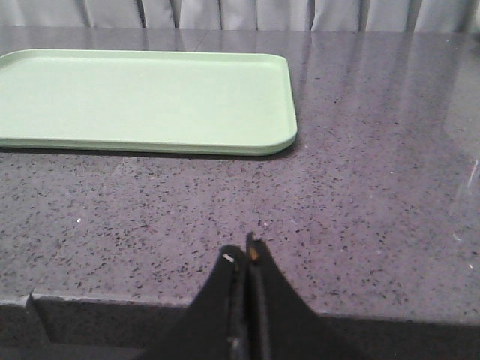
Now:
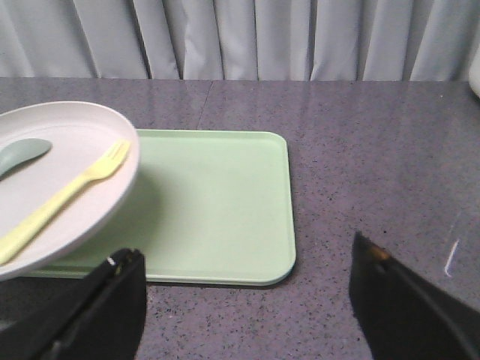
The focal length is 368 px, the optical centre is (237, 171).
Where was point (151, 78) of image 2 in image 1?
[145, 27]
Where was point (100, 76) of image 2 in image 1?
[93, 25]
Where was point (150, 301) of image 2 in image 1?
[129, 168]
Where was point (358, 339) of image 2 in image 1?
[370, 196]
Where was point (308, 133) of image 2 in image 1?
[310, 61]
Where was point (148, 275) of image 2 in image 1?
[129, 145]
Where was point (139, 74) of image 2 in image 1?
[134, 24]
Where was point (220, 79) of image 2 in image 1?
[217, 28]
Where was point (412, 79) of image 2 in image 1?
[416, 30]
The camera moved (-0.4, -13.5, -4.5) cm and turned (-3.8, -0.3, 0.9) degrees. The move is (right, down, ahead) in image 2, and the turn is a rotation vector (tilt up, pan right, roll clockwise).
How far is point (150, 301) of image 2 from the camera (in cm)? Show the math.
Match in image 1: (129, 168)
Lens distortion: small
With the camera's turn undone = (129, 168) rotated by (3.8, 0.3, -0.9) degrees = (131, 145)
Disparity in y = 145 - 301 = -156 px
Pixels from centre = 145 - 171 = -26 px
Depth = (focal length · move down - pixels from centre · move ahead) / disparity = (368 · (-13.5) - (-26) · (-4.5)) / (-156) = (-4968 - 117) / (-156) = -5085 / (-156) = 32.6 cm
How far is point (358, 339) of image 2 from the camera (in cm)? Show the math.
Match in image 1: (370, 196)
Lens distortion: small
With the camera's turn undone = (370, 196) rotated by (3.8, 0.3, -0.9) degrees = (372, 169)
Disparity in y = 169 - 339 = -170 px
Pixels from centre = 169 - 171 = -2 px
Depth = (focal length · move down - pixels from centre · move ahead) / disparity = (368 · (-13.5) - (-2) · (-4.5)) / (-170) = (-4968 - 9) / (-170) = -4977 / (-170) = 29.3 cm
